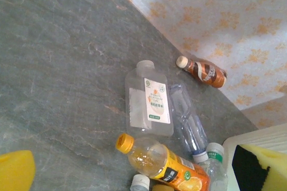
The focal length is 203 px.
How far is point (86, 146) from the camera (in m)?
0.34
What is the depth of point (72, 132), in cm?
33.0
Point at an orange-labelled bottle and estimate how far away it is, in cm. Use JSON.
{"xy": [166, 162], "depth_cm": 34.5}
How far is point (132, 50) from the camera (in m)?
0.49
